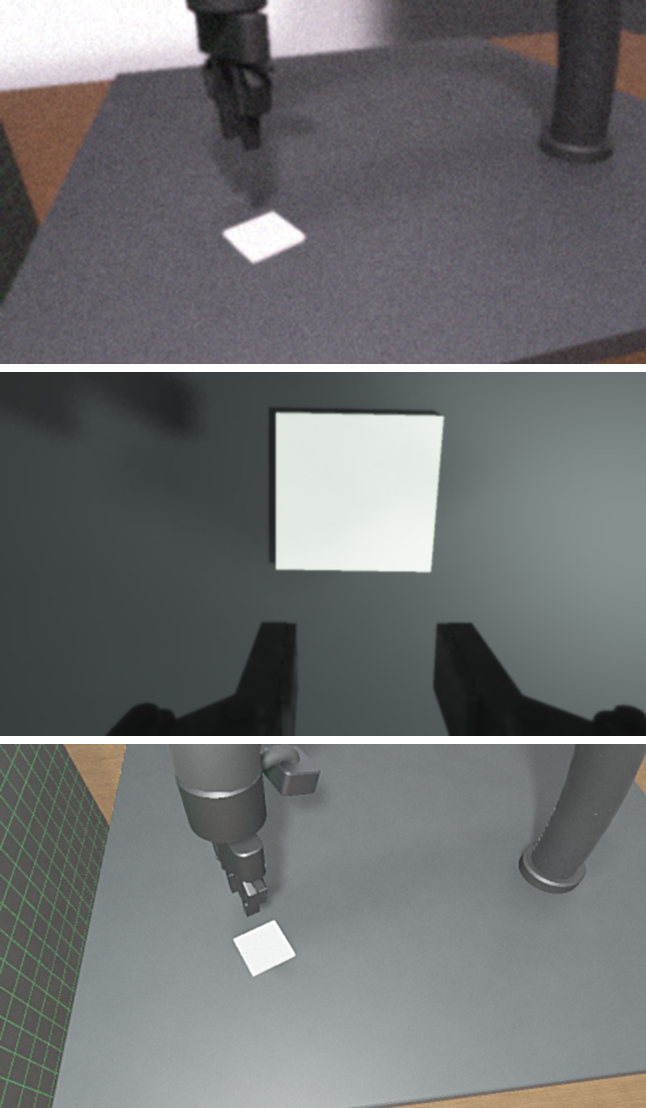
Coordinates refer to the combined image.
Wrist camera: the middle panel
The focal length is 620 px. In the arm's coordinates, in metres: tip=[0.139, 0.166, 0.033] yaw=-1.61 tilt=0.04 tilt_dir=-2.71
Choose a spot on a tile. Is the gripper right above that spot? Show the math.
Tile: pixel (356, 490)
Spot straight below the gripper: (341, 516)
Offset right in the picture ≈ 0.006 m
Offset up in the picture ≈ 0.010 m
Picture right, in the arm's axes = (cos(yaw), sin(yaw)) = (cos(-1.61), sin(-1.61)) = (-0.039, -0.999)
Picture up, in the arm's axes = (-sin(yaw), cos(yaw)) = (0.999, -0.039)
Move = offset right * picture right + offset up * picture up = 0.006 * (-0.039, -0.999) + 0.010 * (0.999, -0.039) = (0.010, -0.006) m
Goal = tip + move = (0.139, 0.166) + (0.010, -0.006) = (0.149, 0.160) m
Length of the move = sqrt(0.010^2 + (-0.006)^2) = 0.012 m
Lined up (within 0.02 m)? 0.012 < 0.02, so yes
